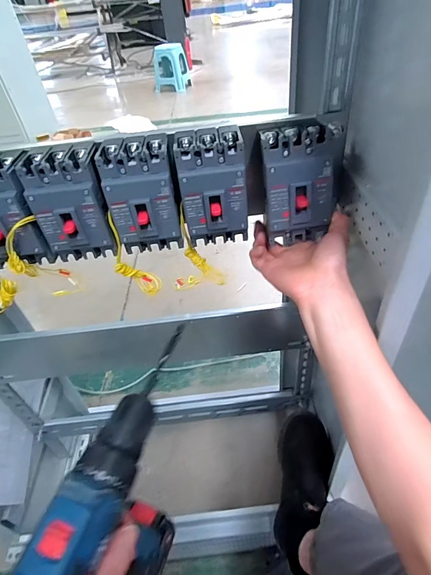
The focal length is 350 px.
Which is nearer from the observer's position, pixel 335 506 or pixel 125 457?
pixel 125 457

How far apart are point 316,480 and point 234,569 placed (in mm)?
350

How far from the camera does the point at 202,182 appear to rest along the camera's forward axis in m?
0.377

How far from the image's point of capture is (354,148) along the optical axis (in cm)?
43.2

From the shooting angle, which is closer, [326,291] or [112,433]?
[112,433]

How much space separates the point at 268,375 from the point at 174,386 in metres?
0.319

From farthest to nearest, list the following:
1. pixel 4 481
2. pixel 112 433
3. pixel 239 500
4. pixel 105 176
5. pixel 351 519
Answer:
pixel 239 500 > pixel 4 481 > pixel 351 519 > pixel 105 176 > pixel 112 433

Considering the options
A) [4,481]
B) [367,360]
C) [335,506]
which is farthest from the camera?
[4,481]

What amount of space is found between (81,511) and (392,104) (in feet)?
1.640

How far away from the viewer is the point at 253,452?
1004 millimetres

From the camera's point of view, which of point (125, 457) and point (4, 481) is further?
point (4, 481)

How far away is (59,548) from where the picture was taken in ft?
0.767

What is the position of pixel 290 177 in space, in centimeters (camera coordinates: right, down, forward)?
(8.2, -12.2, 37.2)

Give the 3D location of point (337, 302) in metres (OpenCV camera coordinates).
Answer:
(0.122, 0.015, 0.347)

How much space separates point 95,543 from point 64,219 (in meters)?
0.304

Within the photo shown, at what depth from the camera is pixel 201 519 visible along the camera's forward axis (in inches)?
29.20

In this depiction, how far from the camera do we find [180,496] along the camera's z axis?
0.984 meters

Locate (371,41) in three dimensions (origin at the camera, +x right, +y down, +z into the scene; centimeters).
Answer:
(16.9, -26.8, 35.7)

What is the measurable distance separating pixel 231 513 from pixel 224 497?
224mm

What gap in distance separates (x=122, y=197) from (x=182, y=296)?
1.087m

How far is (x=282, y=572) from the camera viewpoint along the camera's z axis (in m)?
0.783

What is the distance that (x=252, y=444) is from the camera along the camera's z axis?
1.015m

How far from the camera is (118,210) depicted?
39.6 centimetres
